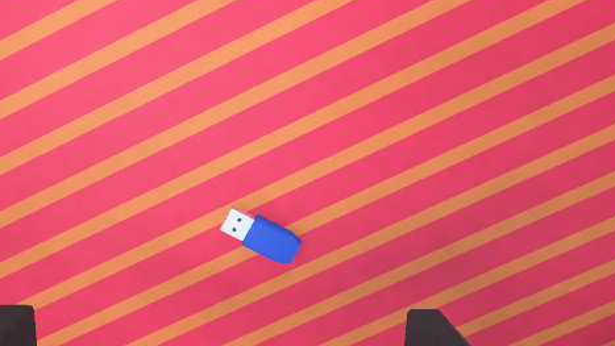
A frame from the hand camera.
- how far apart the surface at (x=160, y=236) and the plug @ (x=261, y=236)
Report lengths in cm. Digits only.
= 4.9
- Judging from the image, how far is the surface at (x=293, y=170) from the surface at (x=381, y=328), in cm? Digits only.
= 9.4
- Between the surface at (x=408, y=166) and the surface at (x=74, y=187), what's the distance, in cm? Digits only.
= 15.6
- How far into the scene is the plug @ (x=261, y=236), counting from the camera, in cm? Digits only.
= 20.0
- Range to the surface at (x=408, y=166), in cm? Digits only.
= 20.7
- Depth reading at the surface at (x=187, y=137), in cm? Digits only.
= 19.4
